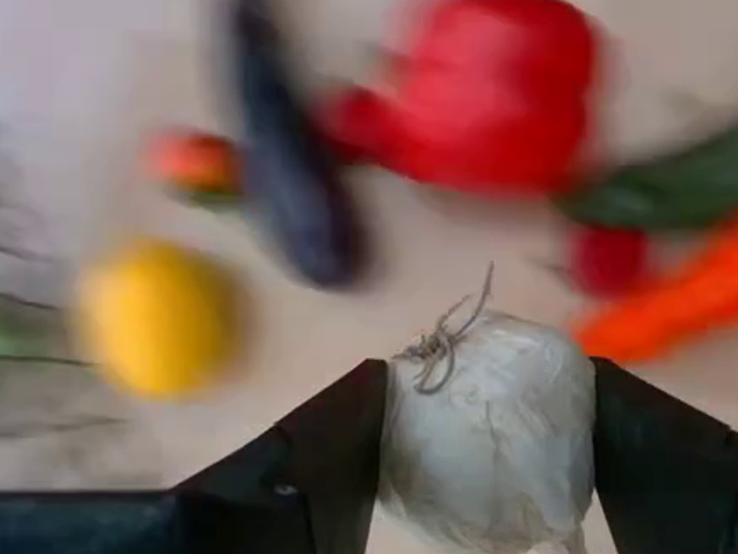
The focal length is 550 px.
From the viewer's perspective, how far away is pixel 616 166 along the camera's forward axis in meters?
0.231

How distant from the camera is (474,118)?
0.182 meters

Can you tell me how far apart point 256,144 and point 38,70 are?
0.471 ft

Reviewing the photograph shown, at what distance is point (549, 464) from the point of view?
3.34 inches

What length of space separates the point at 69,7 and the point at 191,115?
8.8 centimetres

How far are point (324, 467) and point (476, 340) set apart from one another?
40 millimetres

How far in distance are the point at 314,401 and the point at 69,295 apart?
0.791ft

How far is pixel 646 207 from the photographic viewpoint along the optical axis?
0.204m

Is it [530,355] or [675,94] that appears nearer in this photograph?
[530,355]

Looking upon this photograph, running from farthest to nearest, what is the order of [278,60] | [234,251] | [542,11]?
[234,251] → [278,60] → [542,11]

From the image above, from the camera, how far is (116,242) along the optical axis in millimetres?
282

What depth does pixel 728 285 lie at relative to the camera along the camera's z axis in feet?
0.631

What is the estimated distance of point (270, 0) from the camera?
25.5 centimetres

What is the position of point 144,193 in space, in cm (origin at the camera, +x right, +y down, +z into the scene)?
(-10.7, -4.0, 28.1)

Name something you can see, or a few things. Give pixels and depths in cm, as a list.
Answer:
- pale garlic bulb (486, 435): 8.6 cm

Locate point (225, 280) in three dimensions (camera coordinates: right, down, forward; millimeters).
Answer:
(-60, 2, 245)

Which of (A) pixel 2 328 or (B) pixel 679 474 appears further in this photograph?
(A) pixel 2 328

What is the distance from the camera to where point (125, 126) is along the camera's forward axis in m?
0.286
